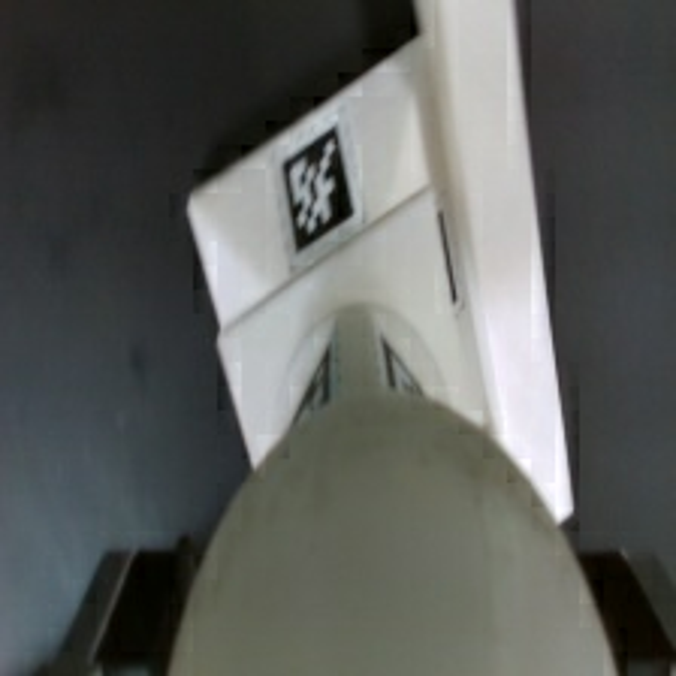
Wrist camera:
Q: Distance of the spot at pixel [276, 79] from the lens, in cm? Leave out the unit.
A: 16.5
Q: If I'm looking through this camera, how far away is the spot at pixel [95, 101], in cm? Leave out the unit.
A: 16.2
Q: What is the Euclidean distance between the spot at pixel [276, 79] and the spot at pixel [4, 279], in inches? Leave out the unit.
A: 4.1
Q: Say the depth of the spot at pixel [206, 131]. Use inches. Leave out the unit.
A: 6.5
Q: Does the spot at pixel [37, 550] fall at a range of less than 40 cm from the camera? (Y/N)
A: Y.
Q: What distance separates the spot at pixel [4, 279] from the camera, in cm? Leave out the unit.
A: 17.1
